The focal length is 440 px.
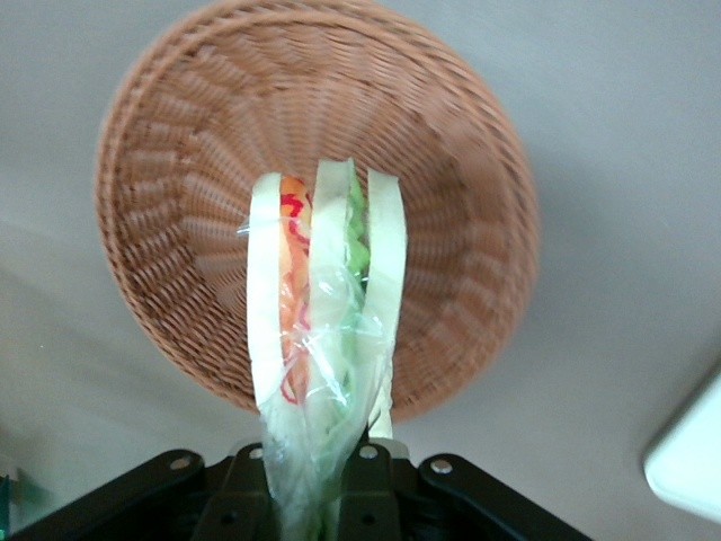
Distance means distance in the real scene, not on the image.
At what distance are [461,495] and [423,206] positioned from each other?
22.7 centimetres

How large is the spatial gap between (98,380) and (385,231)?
434 millimetres

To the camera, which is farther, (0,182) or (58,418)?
(58,418)

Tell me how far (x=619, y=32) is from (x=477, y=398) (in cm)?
27.7

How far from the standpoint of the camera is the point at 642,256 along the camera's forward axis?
0.30 m

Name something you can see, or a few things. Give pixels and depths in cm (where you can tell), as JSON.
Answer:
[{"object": "tray", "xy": [687, 462], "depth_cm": 35.1}, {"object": "clear-wrapped sandwich", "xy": [320, 292]}, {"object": "round reddish-brown basket", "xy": [450, 169], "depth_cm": 28.7}]

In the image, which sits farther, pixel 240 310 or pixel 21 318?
pixel 21 318

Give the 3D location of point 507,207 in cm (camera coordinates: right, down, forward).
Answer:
(8.4, -4.0, 25.4)

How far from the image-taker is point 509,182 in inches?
9.67

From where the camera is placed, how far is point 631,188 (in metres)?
0.28

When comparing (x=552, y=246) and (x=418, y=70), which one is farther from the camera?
(x=552, y=246)

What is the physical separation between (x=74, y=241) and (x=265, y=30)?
10.45 inches

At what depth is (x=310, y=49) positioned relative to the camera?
25.8cm

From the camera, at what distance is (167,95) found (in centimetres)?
27.4

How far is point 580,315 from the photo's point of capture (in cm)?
32.3

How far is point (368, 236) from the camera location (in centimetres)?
14.3

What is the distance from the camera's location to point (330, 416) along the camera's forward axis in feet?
0.41

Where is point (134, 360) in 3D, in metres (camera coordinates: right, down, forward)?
(-0.226, 0.082, 0.428)
